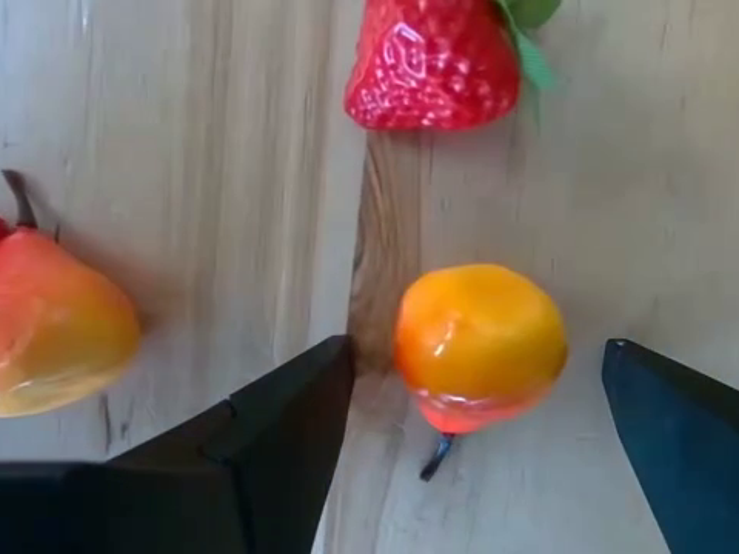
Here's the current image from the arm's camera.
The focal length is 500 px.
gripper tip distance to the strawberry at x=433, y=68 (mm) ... 62
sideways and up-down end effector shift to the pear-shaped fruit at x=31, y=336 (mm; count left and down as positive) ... (75, -20)
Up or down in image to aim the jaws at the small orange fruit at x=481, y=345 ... up
